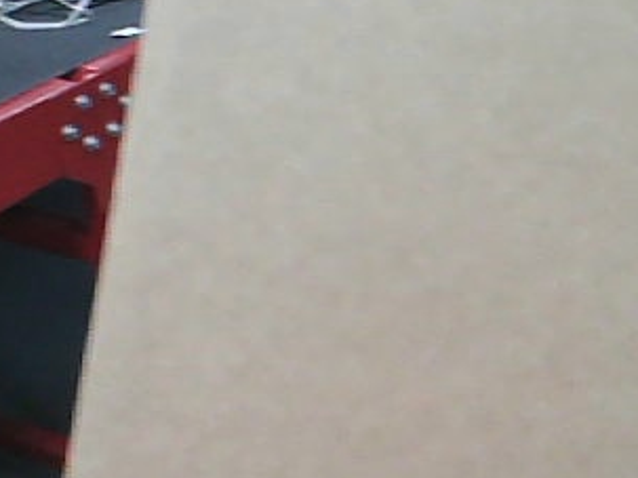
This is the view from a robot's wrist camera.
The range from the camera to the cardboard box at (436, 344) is three inches.
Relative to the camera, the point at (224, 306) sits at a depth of three inches.
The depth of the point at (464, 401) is three inches.
